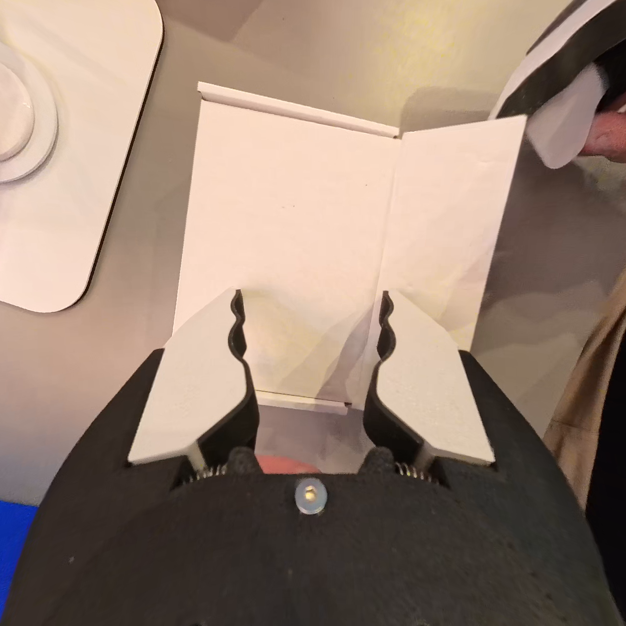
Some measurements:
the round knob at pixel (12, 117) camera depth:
0.164 m
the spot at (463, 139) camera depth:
0.126 m
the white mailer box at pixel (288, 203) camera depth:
0.137 m
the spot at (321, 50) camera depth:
0.181 m
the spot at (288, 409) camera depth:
0.201 m
